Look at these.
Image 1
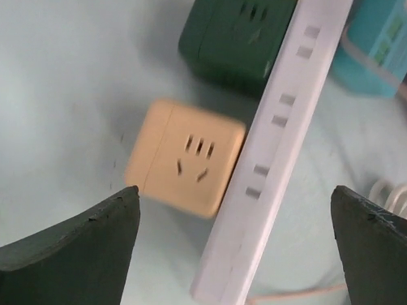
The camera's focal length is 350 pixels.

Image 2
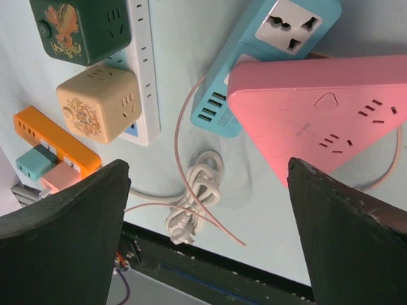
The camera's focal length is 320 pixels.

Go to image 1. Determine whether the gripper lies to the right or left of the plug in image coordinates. right
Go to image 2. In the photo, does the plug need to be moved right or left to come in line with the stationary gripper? left
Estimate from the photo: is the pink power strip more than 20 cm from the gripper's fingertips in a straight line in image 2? no
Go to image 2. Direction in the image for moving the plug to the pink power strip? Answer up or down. down
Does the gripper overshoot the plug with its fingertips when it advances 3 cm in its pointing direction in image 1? no
